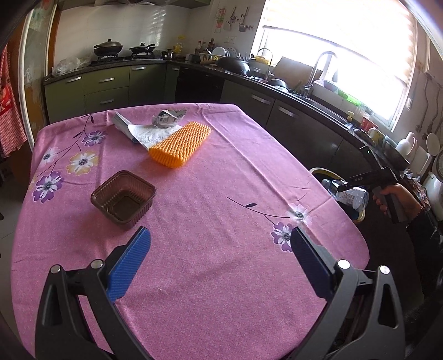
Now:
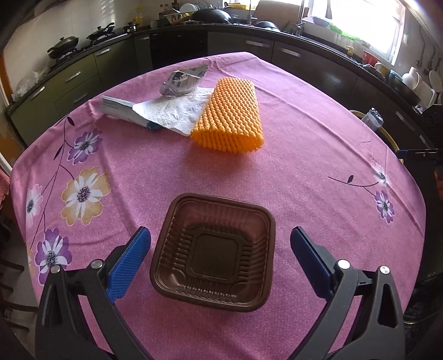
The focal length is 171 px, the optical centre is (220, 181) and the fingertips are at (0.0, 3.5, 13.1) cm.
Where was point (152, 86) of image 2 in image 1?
[149, 116]
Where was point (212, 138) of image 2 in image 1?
[157, 154]
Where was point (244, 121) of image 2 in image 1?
[180, 150]
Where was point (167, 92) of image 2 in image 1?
[155, 123]
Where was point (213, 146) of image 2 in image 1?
[158, 160]
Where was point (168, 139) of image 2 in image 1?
[138, 150]
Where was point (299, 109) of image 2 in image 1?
[241, 153]
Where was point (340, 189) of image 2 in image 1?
[232, 207]
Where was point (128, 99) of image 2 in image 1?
[130, 120]
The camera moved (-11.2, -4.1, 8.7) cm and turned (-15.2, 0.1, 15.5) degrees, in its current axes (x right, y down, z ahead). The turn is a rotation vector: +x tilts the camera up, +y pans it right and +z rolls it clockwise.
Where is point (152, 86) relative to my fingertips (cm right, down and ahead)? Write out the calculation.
Same point in image 1: (149, 116)
Lens distortion: too large to triangulate
Depth ~ 24.8 cm
Right of the camera ~ -11.8 cm
Down from the camera ~ -16.6 cm
Offset = (right, down, depth) - fingertips = (-11.8, -16.6, 24.8) - (0.0, 3.5, 13.1) = (-11.8, -20.1, 11.7) cm
Between the fingers? no
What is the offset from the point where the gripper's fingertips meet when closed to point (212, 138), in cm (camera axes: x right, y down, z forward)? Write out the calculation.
Same point in image 1: (157, 154)
Lens distortion: too large to triangulate
Depth ~ 15.9 cm
Right of the camera = (x - centre x) * depth / focal length = (212 - 220) * 15.9 / 171 = -0.7 cm
Down from the camera = (y - centre y) * depth / focal length = (138 - 181) * 15.9 / 171 = -4.0 cm
Offset = (right, down, depth) - fingertips = (-0.7, -4.0, 15.9) - (0.0, 3.5, 13.1) = (-0.7, -7.5, 2.8) cm
Between the fingers? no
